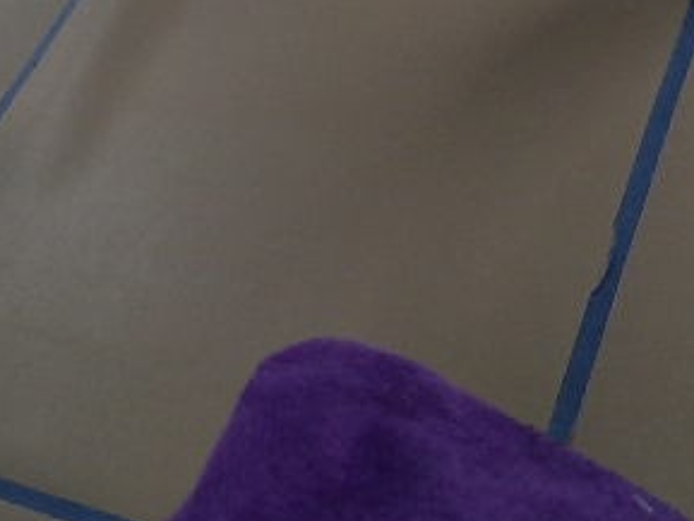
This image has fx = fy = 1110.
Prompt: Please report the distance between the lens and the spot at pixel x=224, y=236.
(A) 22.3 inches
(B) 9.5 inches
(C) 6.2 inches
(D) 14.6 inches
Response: A

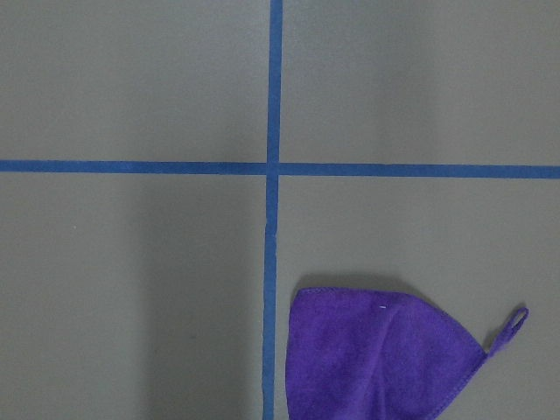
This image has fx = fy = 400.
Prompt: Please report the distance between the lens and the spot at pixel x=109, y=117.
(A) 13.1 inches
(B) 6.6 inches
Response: A

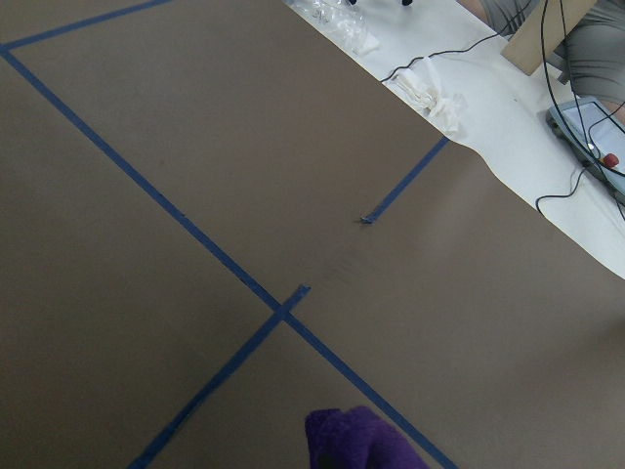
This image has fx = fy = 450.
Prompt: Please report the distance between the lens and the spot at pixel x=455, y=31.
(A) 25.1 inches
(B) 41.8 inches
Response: B

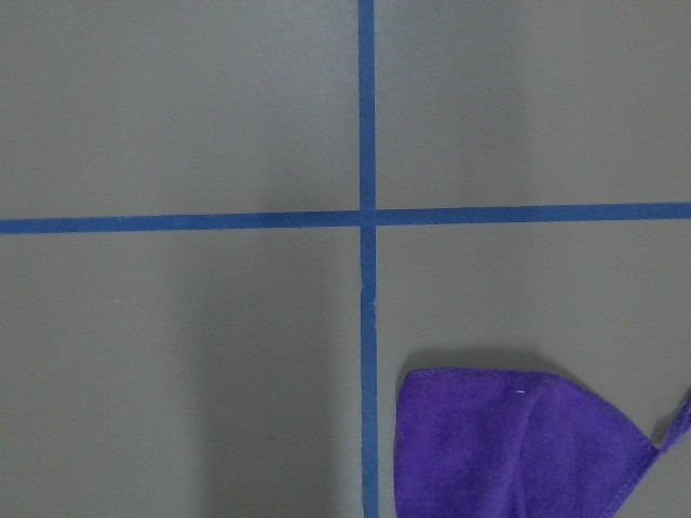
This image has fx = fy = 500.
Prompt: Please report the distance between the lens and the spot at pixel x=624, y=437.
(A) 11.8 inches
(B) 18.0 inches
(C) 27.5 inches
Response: A

